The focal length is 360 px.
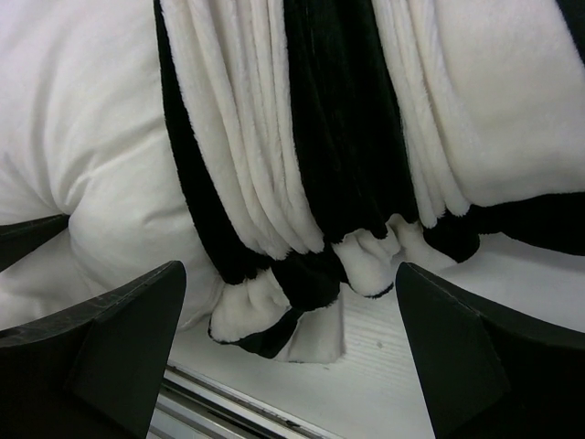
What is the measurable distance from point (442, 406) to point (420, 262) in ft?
0.48

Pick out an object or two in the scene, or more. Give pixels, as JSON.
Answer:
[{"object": "pillow", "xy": [82, 110]}, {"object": "bunched pillowcase", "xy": [338, 137]}]

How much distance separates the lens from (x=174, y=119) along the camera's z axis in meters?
0.17

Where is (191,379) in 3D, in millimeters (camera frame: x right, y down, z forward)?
(-110, 179, 398)

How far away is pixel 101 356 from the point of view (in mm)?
86

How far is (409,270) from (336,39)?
0.10 m

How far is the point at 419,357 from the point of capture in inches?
4.75

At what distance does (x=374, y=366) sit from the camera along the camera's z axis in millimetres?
319

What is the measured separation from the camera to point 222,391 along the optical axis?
1.248ft

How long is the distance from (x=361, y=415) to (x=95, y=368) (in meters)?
0.30

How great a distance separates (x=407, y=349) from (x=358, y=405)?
0.226 feet

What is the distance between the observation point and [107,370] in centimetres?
8.9

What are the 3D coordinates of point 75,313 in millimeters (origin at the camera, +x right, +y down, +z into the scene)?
(-56, 24, 92)

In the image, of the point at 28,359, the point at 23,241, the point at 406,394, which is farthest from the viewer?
the point at 406,394

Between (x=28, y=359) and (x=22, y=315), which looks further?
(x=22, y=315)

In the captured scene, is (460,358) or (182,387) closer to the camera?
(460,358)

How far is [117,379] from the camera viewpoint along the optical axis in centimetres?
9.4

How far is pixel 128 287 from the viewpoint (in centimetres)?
11.3
